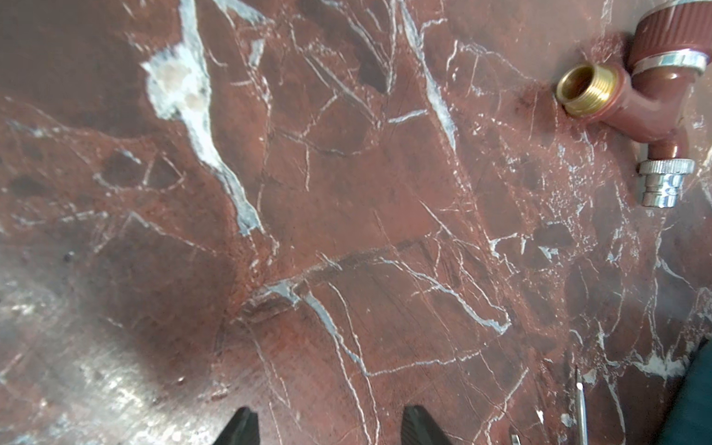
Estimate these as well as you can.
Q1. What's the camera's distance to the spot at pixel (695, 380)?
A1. Its depth is about 25.9 cm.

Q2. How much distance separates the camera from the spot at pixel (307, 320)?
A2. Its depth is about 13.1 cm.

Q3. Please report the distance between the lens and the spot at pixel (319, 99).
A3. Its depth is about 13.2 cm.

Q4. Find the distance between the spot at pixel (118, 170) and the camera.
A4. 10.1 cm from the camera.

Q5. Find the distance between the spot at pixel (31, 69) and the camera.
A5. That's 9.1 cm.

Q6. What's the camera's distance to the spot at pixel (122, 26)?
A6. Around 10.1 cm.

